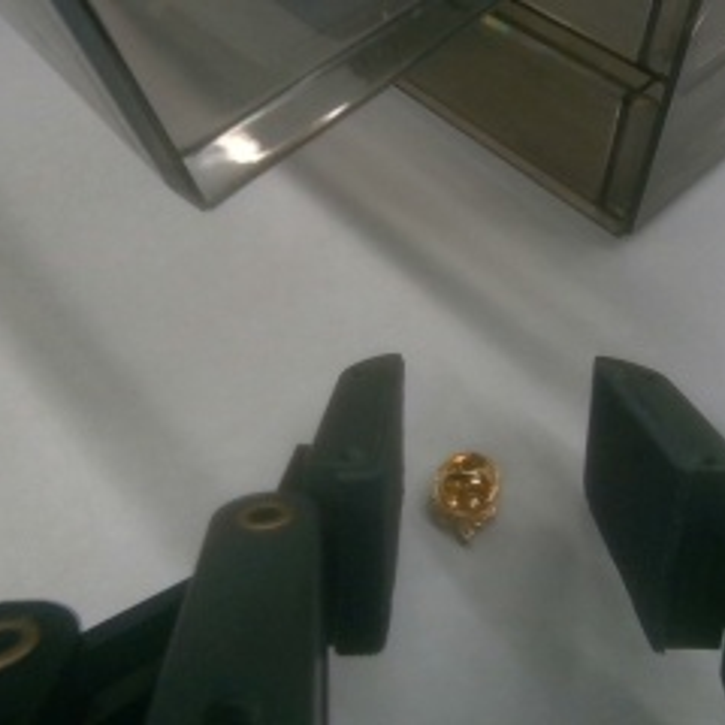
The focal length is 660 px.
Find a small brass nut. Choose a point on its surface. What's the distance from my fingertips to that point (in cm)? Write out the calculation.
Where the fingertips would meet: at (488, 401), depth ≈ 11.2 cm
Small brass nut: at (463, 499), depth ≈ 10.8 cm
Forward = object depth - fingertip depth = 10.8 - 11.2 = -0.4 cm
Right of the fingertips ≈ -0.4 cm
Down from the fingertips ≈ 1.6 cm
Distance = √(forward² + right² + down²) = √((-0.4)² + (-0.4)² + 1.6²) = 1.7 cm
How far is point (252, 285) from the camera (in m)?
0.14
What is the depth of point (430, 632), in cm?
10.4
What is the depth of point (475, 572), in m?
0.11
